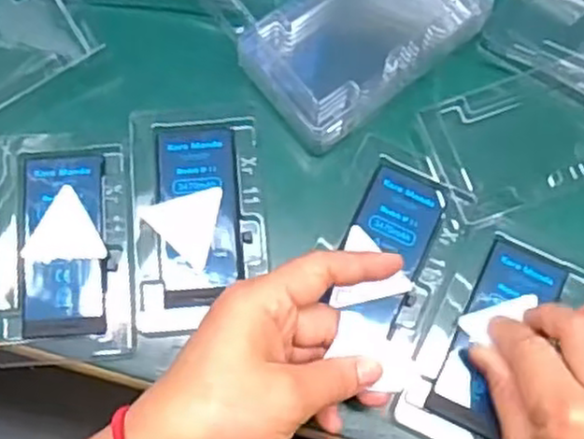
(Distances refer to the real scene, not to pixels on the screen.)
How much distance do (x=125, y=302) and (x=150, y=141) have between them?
91 mm

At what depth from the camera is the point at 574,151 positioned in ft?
1.37

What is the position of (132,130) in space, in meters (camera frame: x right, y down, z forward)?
(-0.090, -0.050, 0.415)

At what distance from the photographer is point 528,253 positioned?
40.0 cm

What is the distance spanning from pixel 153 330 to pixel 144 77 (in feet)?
0.48

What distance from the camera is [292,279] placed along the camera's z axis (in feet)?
1.07

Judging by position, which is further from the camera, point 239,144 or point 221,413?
point 239,144

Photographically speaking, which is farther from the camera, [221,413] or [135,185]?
[135,185]

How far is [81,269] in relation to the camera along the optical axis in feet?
1.29

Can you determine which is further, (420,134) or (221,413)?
(420,134)

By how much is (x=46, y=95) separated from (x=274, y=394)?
9.01 inches

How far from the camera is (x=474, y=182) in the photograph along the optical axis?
1.336ft

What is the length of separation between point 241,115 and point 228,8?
2.56 inches

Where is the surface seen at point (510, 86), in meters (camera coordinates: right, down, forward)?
(0.127, -0.077, 0.425)

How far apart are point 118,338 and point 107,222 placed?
0.06m

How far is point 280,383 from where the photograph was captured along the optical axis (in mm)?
301

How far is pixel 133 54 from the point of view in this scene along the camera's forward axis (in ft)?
1.41

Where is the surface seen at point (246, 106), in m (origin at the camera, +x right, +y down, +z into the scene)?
(-0.027, -0.066, 0.426)

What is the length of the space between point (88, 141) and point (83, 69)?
42mm

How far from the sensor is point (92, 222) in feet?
1.32

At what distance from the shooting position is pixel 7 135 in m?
0.41
